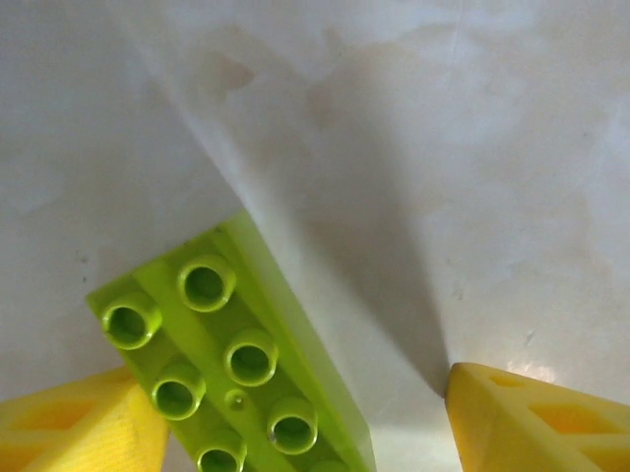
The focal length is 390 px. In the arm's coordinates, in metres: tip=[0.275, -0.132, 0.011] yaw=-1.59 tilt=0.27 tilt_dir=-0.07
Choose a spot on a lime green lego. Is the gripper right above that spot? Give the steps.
Lime green lego: pixel (231, 369)
Where the gripper would land: (311, 380)
Gap right in the picture ≈ -0.016 m
Gap up in the picture ≈ 0.014 m
Picture right, in the arm's axes = (cos(yaw), sin(yaw)) = (cos(-1.59), sin(-1.59)) = (-0.019, -1.000)
Picture up, in the arm's axes = (-sin(yaw), cos(yaw)) = (1.000, -0.019)
Move = gap right × picture right + gap up × picture up = -0.016 × (-0.019, -1.000) + 0.014 × (1.000, -0.019) = (0.014, 0.016) m
Goal = tip + move = (0.275, -0.132) + (0.014, 0.016) = (0.289, -0.116) m
Length of the move = √(0.014² + 0.016²) = 0.021 m
Lined up (within 0.02 m)? 0.021 ≥ 0.02, so no
